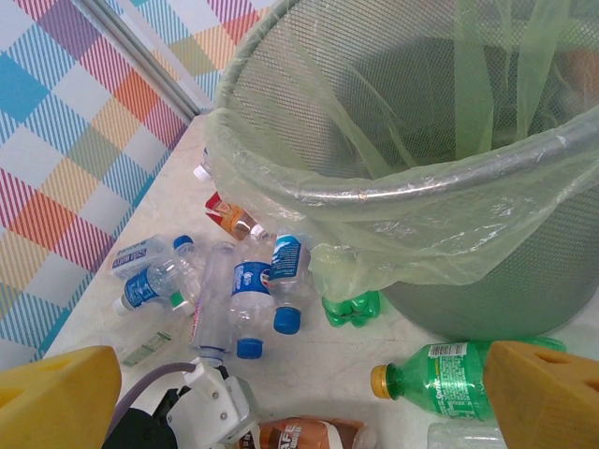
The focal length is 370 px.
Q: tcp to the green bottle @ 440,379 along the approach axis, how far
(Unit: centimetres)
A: 14.4
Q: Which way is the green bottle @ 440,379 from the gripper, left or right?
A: right
